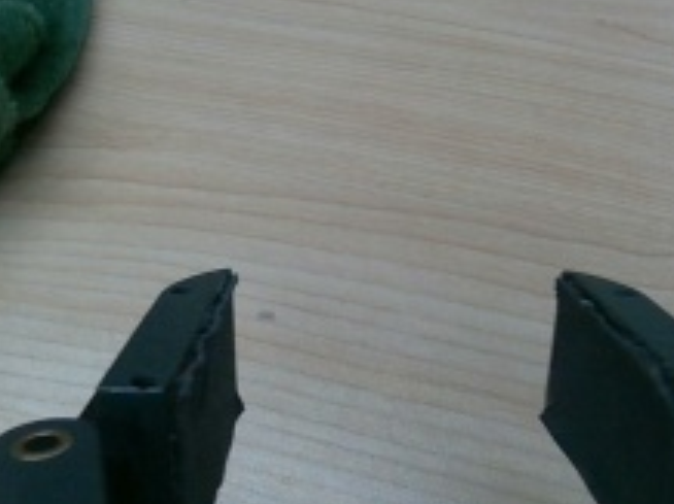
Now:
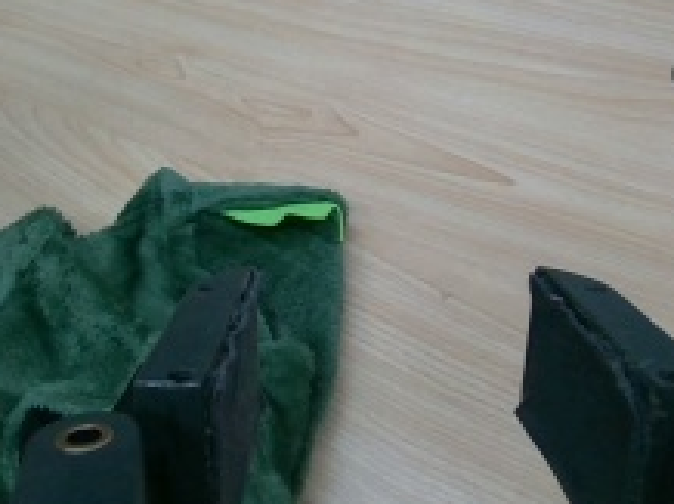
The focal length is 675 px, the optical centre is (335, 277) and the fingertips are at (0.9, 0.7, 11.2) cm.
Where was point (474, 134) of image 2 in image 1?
out of view
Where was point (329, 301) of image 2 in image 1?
out of view
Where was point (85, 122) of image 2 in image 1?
out of view
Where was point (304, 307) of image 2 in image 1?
[40, 0]
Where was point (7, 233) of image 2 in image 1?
out of view
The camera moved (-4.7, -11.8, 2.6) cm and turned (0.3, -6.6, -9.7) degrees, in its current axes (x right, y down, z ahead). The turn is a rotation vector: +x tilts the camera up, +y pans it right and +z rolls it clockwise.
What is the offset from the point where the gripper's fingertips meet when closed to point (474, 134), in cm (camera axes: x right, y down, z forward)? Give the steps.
In image 1: out of view, so can't triangulate
Depth by eye ≈ 28.8 cm
Right of the camera = (x - centre x) × depth / focal length = (474 - 335) × 28.8 / 675 = 5.9 cm
Down from the camera = (y - centre y) × depth / focal length = (134 - 277) × 28.8 / 675 = -6.1 cm
From the fingertips = (right, down, depth) - fingertips = (5.9, -6.1, 28.8) - (0.9, 0.7, 11.2) = (5.0, -6.8, 17.6) cm
If I closed now, would that point be between the fingertips? no
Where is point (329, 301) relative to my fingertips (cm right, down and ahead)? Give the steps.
In image 1: out of view, so can't triangulate
Depth by eye ≈ 21.9 cm
Right of the camera = (x - centre x) × depth / focal length = (329 - 335) × 21.9 / 675 = -0.2 cm
Down from the camera = (y - centre y) × depth / focal length = (301 - 277) × 21.9 / 675 = 0.8 cm
From the fingertips = (right, down, depth) - fingertips = (-0.2, 0.8, 21.9) - (0.9, 0.7, 11.2) = (-1.1, 0.1, 10.7) cm
If I closed now, would that point be between the fingertips? no
